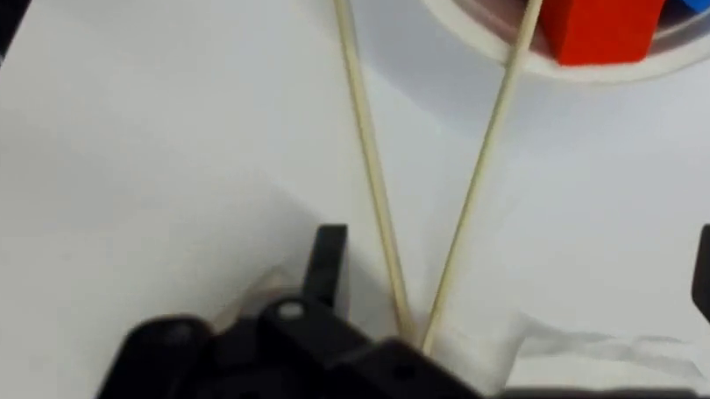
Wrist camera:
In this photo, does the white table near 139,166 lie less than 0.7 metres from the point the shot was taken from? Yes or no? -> Yes.
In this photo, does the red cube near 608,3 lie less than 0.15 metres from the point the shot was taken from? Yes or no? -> No.
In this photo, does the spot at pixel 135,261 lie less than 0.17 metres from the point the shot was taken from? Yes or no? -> No.
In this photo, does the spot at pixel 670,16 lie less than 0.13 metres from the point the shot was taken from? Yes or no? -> No.
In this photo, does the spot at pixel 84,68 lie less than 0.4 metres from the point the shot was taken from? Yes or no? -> Yes.
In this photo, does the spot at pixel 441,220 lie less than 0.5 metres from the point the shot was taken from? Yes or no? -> Yes.
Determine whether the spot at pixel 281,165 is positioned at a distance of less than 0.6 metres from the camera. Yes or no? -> Yes.
